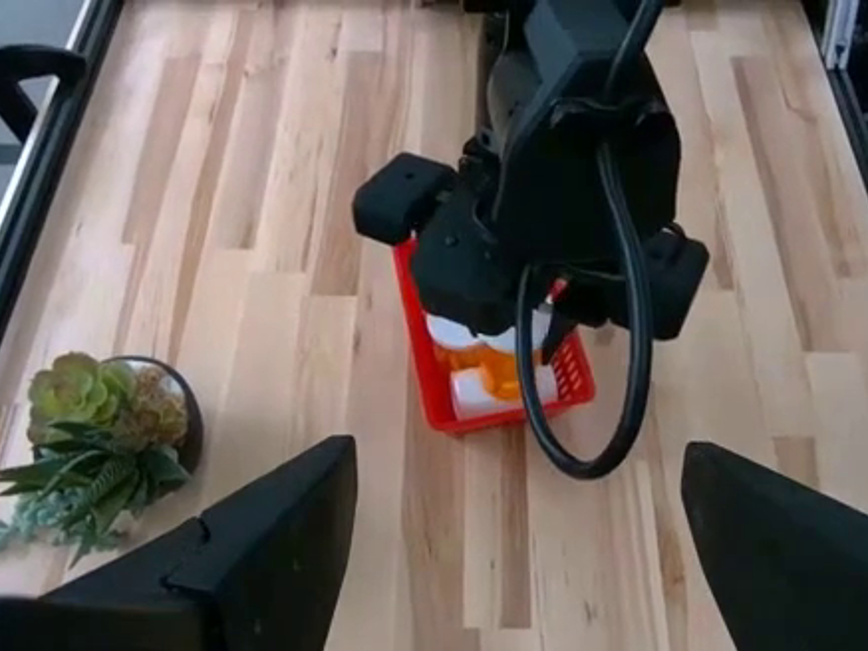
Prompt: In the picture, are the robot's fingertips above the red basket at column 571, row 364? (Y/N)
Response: N.

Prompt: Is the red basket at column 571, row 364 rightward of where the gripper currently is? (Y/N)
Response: Y.

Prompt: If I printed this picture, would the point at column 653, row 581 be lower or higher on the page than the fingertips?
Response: Lower.

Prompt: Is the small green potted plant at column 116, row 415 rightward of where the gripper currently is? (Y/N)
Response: N.

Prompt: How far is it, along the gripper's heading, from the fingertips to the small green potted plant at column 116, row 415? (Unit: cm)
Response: 24.5

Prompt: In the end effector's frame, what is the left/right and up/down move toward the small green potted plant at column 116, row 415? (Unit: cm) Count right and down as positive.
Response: -21.9, 10.1

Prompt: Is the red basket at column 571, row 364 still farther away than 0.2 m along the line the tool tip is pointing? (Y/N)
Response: Y.

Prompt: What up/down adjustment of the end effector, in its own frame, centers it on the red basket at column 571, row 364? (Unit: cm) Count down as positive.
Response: 9.7

